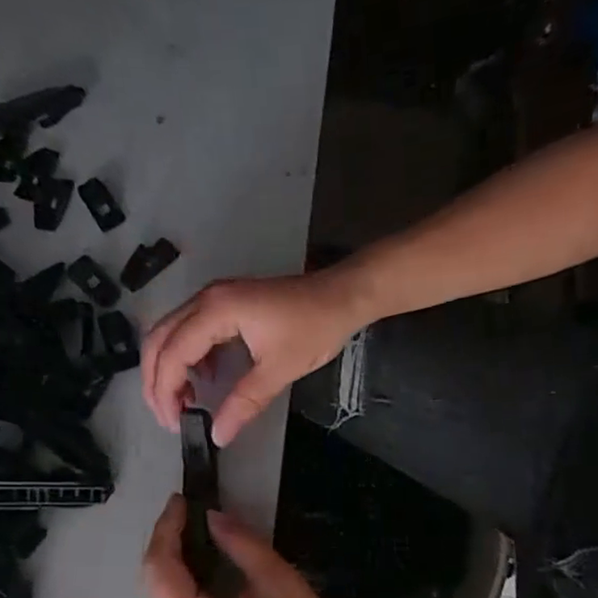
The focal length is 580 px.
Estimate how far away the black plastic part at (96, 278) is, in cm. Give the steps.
Edge pixels: (73, 262), (116, 303)
Actual size: about 3.9 cm
Apparent size = sqrt((116 - 73)^2 + (303 - 262)^2) = 59 px
Depth = focal length * actual size / apparent size = 580 * 3.9 / 59 = 38.3 cm
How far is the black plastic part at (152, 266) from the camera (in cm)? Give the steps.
Edge pixels: (121, 282), (171, 241)
Actual size: about 4.3 cm
Apparent size = sqrt((171 - 121)^2 + (282 - 241)^2) = 65 px
Depth = focal length * actual size / apparent size = 580 * 4.3 / 65 = 38.4 cm
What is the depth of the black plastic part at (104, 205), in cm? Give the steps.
Edge pixels: (86, 180), (116, 227)
Actual size: about 3.8 cm
Apparent size = sqrt((116 - 86)^2 + (227 - 180)^2) = 56 px
Depth = focal length * actual size / apparent size = 580 * 3.8 / 56 = 39.4 cm
